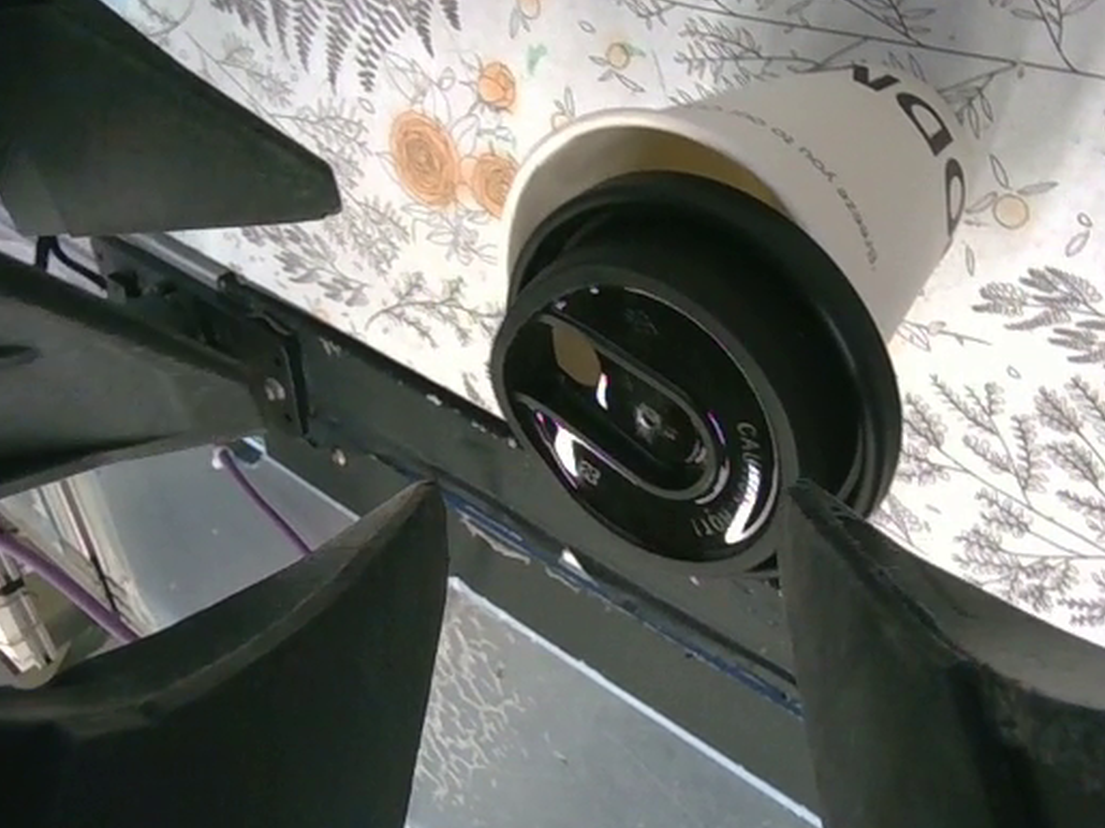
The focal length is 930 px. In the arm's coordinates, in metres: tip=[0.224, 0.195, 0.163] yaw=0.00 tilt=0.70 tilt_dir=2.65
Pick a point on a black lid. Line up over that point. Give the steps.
Black lid: pixel (679, 389)
Spot straight below the gripper: (694, 419)
Error right in the picture: about -0.004 m
Error up in the picture: about 0.005 m
Picture right, in the arm's axes = (cos(yaw), sin(yaw)) = (cos(0.00), sin(0.00)) = (1.000, 0.000)
Picture up, in the arm's axes = (-sin(yaw), cos(yaw)) = (0.000, 1.000)
Move = error right * picture right + error up * picture up = -0.004 * (1.000, 0.000) + 0.005 * (0.000, 1.000) = (-0.004, 0.005) m
Goal = tip + move = (0.224, 0.195) + (-0.004, 0.005) = (0.220, 0.200) m
Length of the move = sqrt((-0.004)^2 + 0.005^2) = 0.006 m
Lined up before moving (within 0.02 m)? 0.006 < 0.02, so yes
